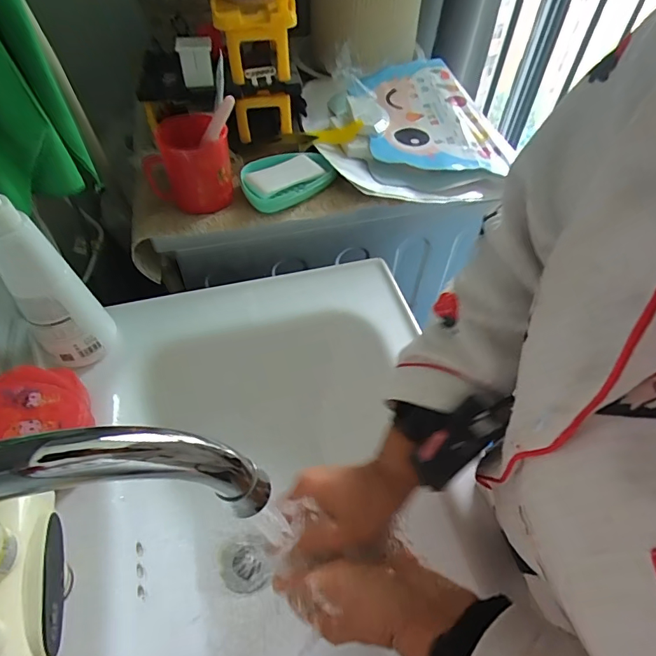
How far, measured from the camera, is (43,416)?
404 mm

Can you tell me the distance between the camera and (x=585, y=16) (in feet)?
4.19

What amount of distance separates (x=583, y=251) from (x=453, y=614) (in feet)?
0.78

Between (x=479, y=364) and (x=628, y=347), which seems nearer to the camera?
(x=628, y=347)

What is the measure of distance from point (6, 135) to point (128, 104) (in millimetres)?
570

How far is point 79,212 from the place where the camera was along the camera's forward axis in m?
0.66

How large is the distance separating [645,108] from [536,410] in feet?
0.47

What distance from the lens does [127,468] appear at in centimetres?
17.6

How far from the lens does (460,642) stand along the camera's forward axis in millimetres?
274

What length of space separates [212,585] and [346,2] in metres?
0.89

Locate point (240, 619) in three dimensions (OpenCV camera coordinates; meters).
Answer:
(-0.096, 0.316, 0.482)

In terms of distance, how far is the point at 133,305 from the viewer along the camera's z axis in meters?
0.55

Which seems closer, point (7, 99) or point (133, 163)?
point (7, 99)

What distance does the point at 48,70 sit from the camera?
433 mm

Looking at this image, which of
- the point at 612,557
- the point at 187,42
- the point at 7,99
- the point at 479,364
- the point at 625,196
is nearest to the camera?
the point at 612,557

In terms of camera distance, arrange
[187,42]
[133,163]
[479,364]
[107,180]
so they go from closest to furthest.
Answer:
1. [479,364]
2. [187,42]
3. [133,163]
4. [107,180]

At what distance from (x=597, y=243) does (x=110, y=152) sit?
3.156 ft

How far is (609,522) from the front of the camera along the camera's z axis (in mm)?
177

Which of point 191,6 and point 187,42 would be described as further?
point 191,6

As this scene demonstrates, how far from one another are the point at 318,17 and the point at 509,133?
899 millimetres

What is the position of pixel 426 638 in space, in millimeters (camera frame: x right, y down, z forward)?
(61, 193, 278)

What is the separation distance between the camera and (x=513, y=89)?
1416 millimetres

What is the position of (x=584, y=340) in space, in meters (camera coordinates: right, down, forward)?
(0.120, 0.006, 0.213)
